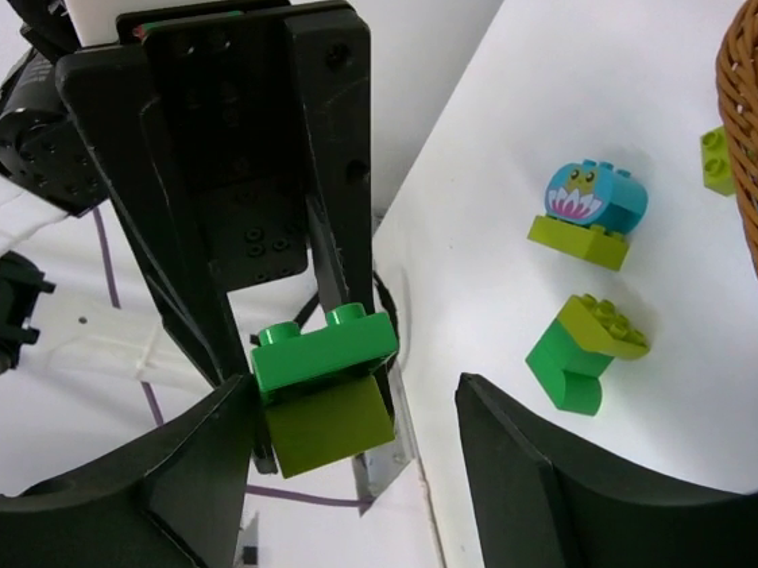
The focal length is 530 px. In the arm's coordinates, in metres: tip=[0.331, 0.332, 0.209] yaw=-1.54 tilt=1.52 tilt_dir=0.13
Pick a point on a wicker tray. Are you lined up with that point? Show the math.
Wicker tray: pixel (754, 51)
Where the gripper would land if lowered vertically: right of the picture
Error right in the picture ≈ 0.090 m (as if seen from straight overhead; perspective puts the point's pixel left of the landing spot)
Error up in the picture ≈ 0.155 m
Picture right, in the arm's axes = (cos(yaw), sin(yaw)) = (cos(-1.54), sin(-1.54)) = (0.031, -1.000)
Picture up, in the arm's axes = (-sin(yaw), cos(yaw)) = (1.000, 0.031)
Move = error right × picture right + error up × picture up = 0.090 × (0.031, -1.000) + 0.155 × (1.000, 0.031) = (0.158, -0.085) m
Goal = tip + move = (0.331, 0.332) + (0.158, -0.085) = (0.489, 0.247) m
Distance to move = √(0.158² + (-0.085)²) = 0.179 m
Lined up (within 0.02 m)? 0.179 ≥ 0.02, so no
